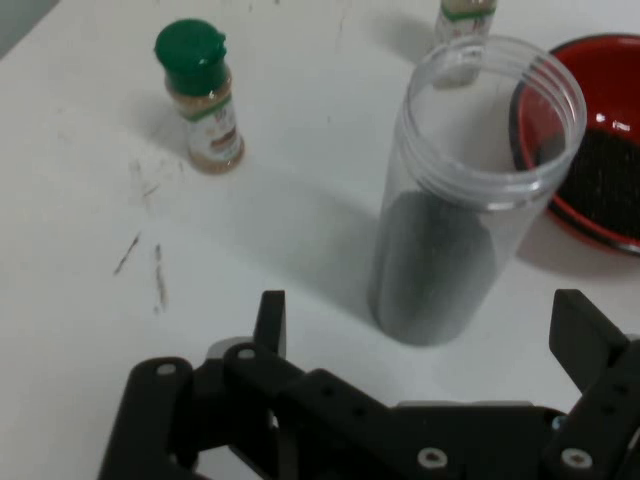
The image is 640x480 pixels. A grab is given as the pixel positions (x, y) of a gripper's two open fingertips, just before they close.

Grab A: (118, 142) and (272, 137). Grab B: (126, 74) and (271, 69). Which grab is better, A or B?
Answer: B

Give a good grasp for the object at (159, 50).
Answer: [[147, 94], [251, 70]]

